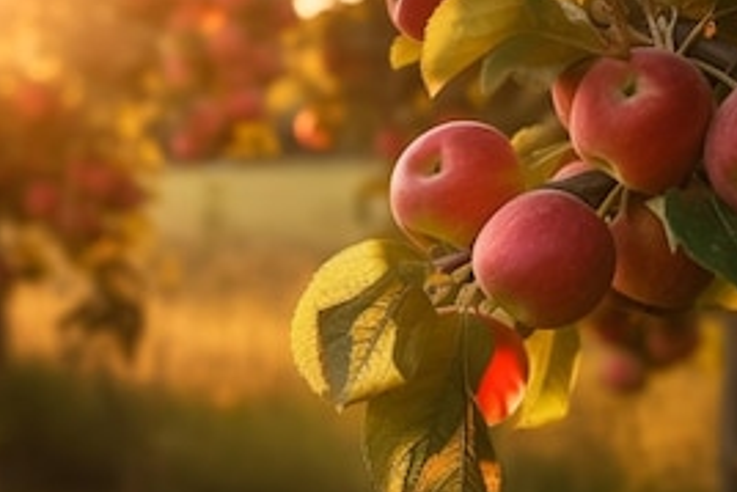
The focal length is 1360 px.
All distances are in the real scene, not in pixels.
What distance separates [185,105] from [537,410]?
4007mm

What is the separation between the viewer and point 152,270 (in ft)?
22.8

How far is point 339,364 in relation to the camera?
74 cm

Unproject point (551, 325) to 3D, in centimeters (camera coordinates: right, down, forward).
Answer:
(10, 4, 72)

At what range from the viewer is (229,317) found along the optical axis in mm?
8862

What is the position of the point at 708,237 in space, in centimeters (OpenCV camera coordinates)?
(17, 0, 68)

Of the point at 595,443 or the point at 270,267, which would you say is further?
the point at 270,267

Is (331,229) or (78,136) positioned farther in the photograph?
(331,229)

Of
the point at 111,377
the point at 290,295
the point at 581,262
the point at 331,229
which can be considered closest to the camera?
the point at 581,262

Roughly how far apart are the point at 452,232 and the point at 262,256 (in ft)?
41.1

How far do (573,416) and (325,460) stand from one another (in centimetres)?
109

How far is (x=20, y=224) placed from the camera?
5.90 m

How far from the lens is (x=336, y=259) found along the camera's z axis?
779 millimetres

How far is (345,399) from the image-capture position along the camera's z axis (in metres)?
0.72

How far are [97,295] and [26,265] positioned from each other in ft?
3.15

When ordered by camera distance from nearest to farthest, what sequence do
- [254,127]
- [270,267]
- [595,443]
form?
1. [254,127]
2. [595,443]
3. [270,267]

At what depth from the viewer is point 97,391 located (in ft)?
21.1

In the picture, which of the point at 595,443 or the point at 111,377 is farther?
the point at 111,377

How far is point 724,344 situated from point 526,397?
10.5 feet

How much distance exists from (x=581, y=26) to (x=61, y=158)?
4.81 meters

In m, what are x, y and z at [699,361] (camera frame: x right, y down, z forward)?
(0.76, 0.27, 3.12)

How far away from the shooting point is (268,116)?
4521 mm

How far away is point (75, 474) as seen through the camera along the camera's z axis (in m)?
5.89
